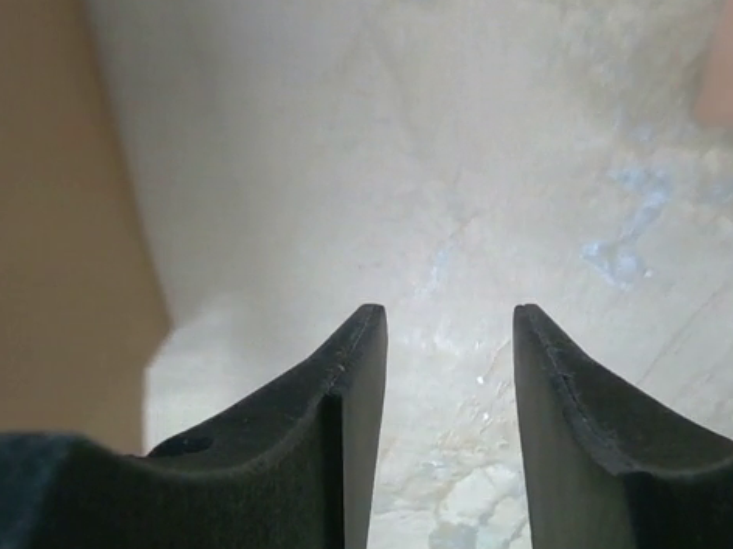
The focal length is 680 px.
Which one's nearer, pixel <272, 189> or pixel <28, 84>?

pixel <28, 84>

Where along the depth axis is pixel <462, 252>, counting from the camera?

31.0cm

Estimate the camera's range to pixel <451, 306>.

31.7cm

Find the distance between pixel <702, 109> and pixel <462, 252>.

12.6cm

Give me the range from the camera to pixel <261, 76>.

29.5cm

depth from camera for pixel <247, 351>

32.8cm

